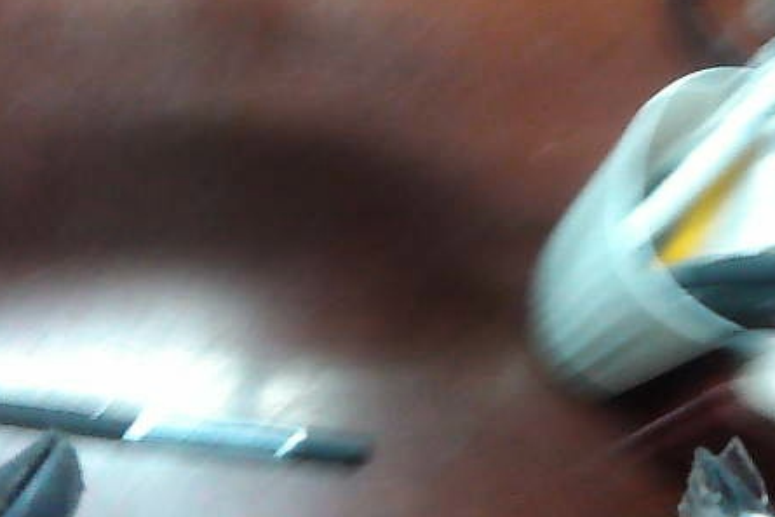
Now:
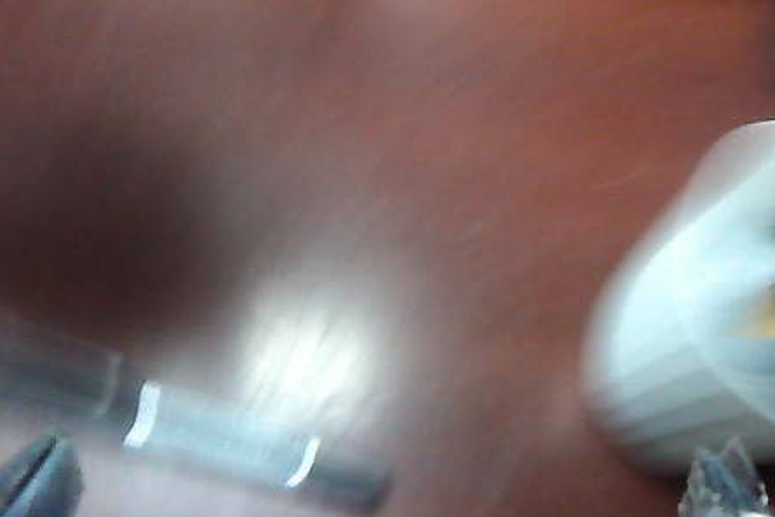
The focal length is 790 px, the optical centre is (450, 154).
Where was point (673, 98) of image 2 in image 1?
[588, 71]
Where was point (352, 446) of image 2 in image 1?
[332, 423]
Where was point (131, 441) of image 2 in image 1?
[130, 435]
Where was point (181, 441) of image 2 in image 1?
[177, 434]
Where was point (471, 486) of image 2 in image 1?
[443, 436]
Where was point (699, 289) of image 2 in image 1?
[617, 233]
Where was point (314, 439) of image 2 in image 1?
[297, 414]
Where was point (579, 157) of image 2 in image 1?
[509, 134]
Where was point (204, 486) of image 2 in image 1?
[202, 468]
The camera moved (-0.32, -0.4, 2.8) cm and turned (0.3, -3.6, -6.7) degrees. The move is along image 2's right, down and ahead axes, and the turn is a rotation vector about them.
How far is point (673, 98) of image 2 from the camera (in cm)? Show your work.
Match in image 1: (588, 71)
Lens distortion: small
Corrected for the turn = (588, 71) rotated by (-0.3, 3.6, 6.7) degrees = (648, 94)
Parallax in x = 648 - 673 = -25 px
Pixels from centre = 648 - 450 = 198 px
Depth = (focal length × move right - pixels from centre × move ahead) / parallax = (790 × (-0.32) - 198 × 2.8) / (-25) = (-252.8 - 554.4) / (-25) = -807.2 / (-25) = 32.3 cm
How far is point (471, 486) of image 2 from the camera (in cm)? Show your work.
Match in image 1: (443, 436)
Lens distortion: small
Corrected for the turn = (443, 436) rotated by (-0.3, 3.6, 6.7) degrees = (459, 441)
Parallax in y = 441 - 486 = -45 px
Pixels from centre = 441 - 154 = 287 px
Depth = (focal length × move down - pixels from centre × move ahead) / parallax = (790 × (-0.4) - 287 × 2.8) / (-45) = (-316 - 803.6) / (-45) = -1119.6 / (-45) = 24.9 cm
